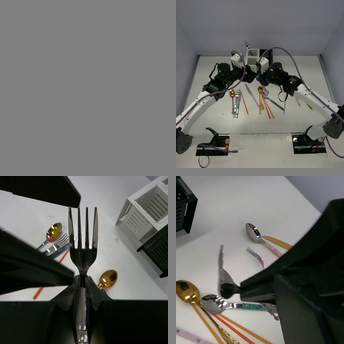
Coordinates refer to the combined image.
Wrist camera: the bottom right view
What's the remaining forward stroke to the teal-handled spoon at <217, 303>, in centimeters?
10.9 centimeters
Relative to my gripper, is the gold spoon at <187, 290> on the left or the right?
left
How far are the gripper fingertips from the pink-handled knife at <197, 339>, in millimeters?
297 millimeters
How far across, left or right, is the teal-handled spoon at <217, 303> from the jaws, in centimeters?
2.2 centimeters to the left
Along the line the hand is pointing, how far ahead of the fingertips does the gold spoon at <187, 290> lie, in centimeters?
13.1 centimeters
